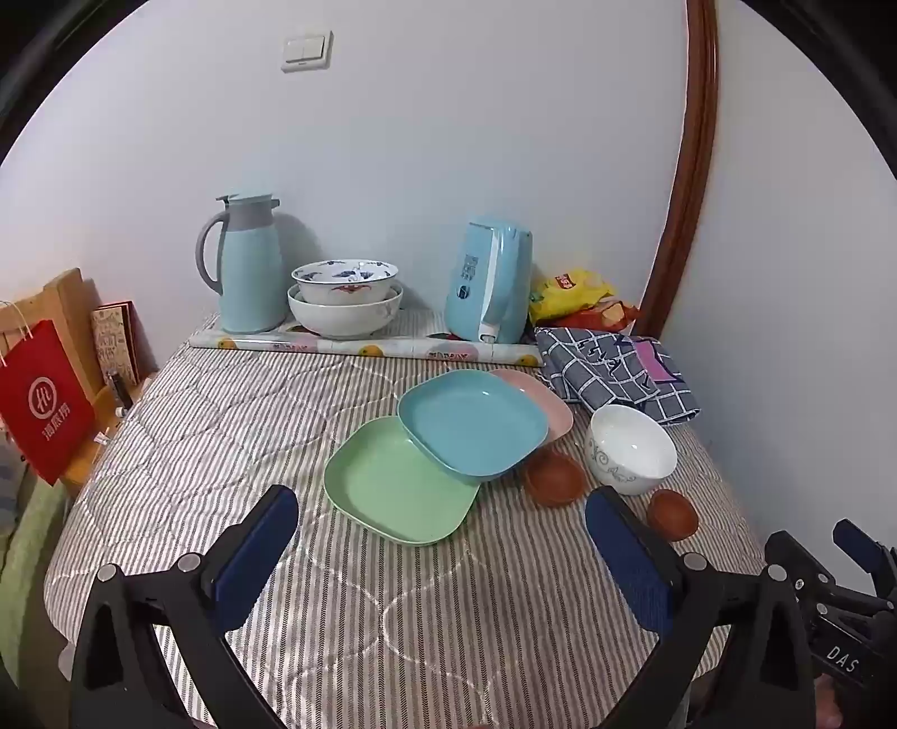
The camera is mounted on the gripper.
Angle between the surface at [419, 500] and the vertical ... 84 deg
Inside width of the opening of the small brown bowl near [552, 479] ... 6.1 cm
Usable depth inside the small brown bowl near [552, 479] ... 1.9 cm
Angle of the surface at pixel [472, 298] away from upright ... 9 deg
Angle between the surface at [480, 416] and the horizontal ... 9 deg
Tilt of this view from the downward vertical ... 57 deg
